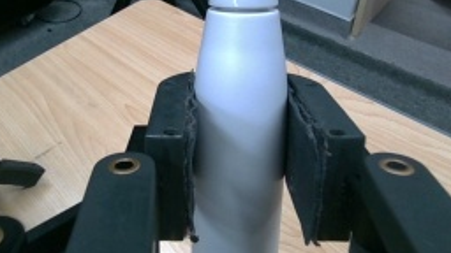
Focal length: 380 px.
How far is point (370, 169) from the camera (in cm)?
7.0
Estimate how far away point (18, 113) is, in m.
0.43
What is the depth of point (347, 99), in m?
0.43
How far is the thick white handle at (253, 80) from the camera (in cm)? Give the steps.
Real span ≈ 2.2 cm
Edge pixels: (194, 80), (286, 81)
Apparent span = √((286 − 194)² + (81 − 80)²) = 92 px
Depth = focal length × real span / apparent span = 380 × 2.2 / 92 = 9.1 cm
